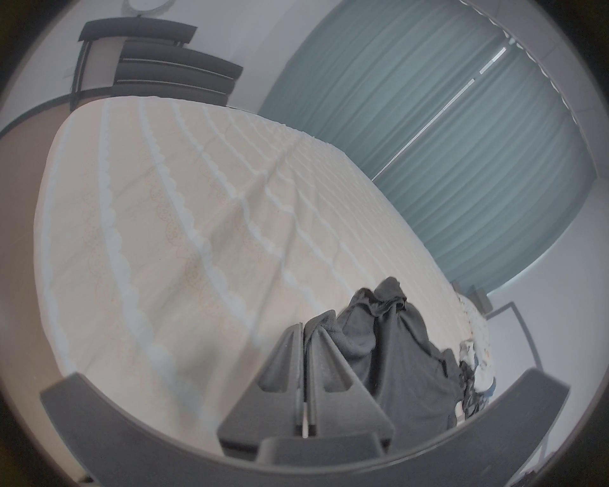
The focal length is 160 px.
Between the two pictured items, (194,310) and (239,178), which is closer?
(194,310)

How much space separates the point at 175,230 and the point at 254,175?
0.546 ft

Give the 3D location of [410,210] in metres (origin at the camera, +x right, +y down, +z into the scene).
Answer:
(0.980, -0.303, 1.333)

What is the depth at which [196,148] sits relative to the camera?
0.218 meters

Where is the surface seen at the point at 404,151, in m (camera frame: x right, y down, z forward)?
(0.874, -0.807, 1.178)

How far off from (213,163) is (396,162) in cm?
152.8

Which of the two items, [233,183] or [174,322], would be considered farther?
[233,183]

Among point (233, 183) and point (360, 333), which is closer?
point (360, 333)

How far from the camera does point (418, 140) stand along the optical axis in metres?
1.078

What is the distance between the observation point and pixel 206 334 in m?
0.107

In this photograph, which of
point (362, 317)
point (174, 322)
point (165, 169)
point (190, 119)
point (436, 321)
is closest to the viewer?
point (174, 322)

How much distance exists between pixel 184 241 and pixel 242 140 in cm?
29.3

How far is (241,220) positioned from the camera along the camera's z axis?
0.625ft

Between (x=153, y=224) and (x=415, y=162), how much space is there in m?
1.670

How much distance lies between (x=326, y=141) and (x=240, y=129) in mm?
1438

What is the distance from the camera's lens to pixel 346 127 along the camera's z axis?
1.349 m

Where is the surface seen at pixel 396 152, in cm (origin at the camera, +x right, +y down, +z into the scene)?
(81.4, -79.9, 121.7)

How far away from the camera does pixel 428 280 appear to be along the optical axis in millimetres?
600

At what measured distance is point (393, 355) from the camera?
20.5 cm

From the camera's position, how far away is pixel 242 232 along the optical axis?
185 mm

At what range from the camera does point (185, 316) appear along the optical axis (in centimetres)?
10.4

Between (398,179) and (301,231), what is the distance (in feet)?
4.797

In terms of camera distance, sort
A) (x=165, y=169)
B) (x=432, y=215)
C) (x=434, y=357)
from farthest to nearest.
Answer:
(x=432, y=215) → (x=434, y=357) → (x=165, y=169)
